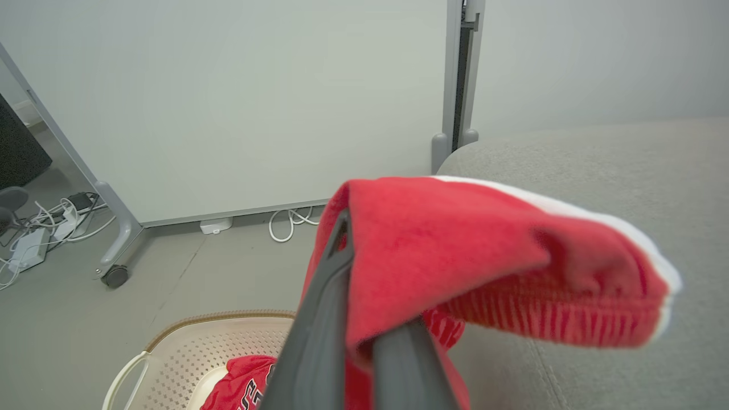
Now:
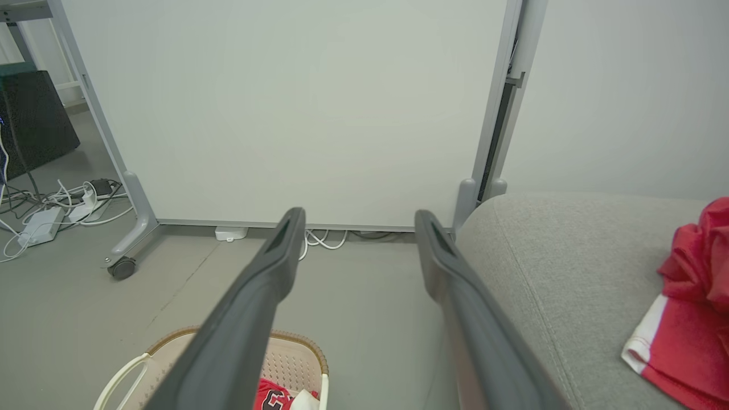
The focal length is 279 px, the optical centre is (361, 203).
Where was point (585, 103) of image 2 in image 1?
[545, 38]
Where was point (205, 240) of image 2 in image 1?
[192, 235]
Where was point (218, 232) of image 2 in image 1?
[204, 226]
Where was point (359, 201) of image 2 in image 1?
[335, 174]
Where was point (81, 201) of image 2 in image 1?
[63, 219]
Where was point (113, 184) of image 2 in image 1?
[92, 196]
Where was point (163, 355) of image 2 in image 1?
[161, 350]
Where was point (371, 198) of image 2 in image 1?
[346, 169]
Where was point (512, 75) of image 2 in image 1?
[467, 18]
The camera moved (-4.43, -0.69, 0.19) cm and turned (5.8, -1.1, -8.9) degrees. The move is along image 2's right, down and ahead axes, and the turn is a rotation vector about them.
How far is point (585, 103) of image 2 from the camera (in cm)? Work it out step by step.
In image 1: (545, 38)
Lens distortion: too large to triangulate
Estimated depth ≈ 59.4 cm
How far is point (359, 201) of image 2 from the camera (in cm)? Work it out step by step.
In image 1: (335, 174)
Lens distortion: small
Without the rotation = (335, 174) rotated by (-5.8, 1.1, 8.9) degrees = (343, 199)
Shift in x = 343 - 359 = -16 px
Pixels from centre = 343 - 361 = -18 px
Depth = (focal length × move right - pixels from centre × move ahead) / shift = (279 × (-4.43) - (-18) × 0.19) / (-16) = (-1235.97 - (-3.42)) / (-16) = -1232.55 / (-16) = 77.0 cm
